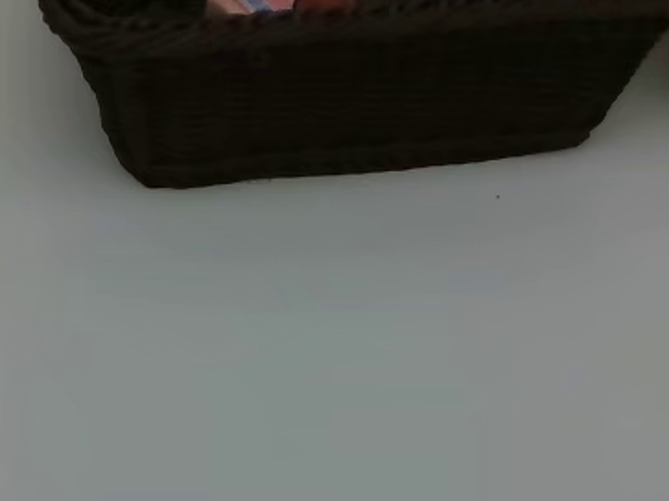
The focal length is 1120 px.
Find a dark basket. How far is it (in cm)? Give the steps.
Location: (500, 76)
Edge pixels: (83, 72), (633, 72)
Span in the image = 633 - 83 = 550 px
Physical span ≈ 24.6 cm
Distance = focal length · physical span / span in the image = 1120 · 24.6 / 550 = 50.1 cm
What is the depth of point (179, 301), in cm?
48.8
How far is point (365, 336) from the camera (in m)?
0.478
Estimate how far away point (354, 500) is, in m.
0.429
